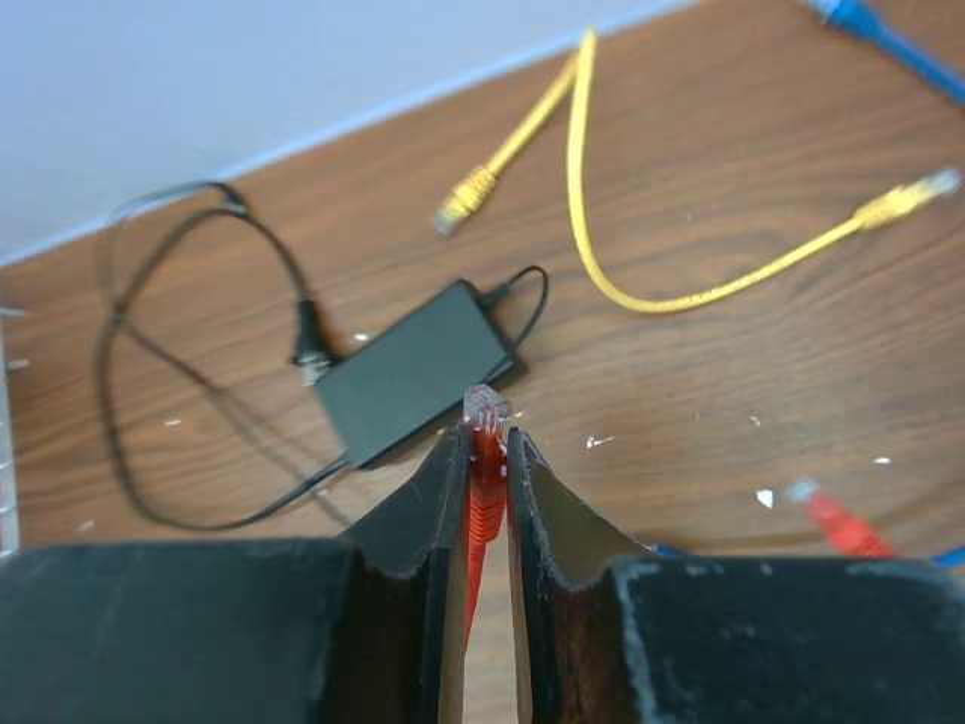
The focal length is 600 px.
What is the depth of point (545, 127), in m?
0.343
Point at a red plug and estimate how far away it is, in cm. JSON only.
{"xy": [849, 531], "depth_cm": 29.0}
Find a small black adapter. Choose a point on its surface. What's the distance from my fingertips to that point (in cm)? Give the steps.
Where the fingertips would meet: pixel (488, 442), depth: about 14.9 cm
Small black adapter: pixel (413, 373), depth: about 31.5 cm
Ahead = object depth - fingertip depth = 31.5 - 14.9 = 16.6 cm
Right of the fingertips: about -4.1 cm
Down from the fingertips: about -1.7 cm
Total distance = sqrt(ahead^2 + right^2 + down^2) = sqrt(16.6^2 + (-4.1)^2 + (-1.7)^2) = 17.2 cm
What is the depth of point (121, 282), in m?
0.416
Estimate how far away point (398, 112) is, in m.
0.368
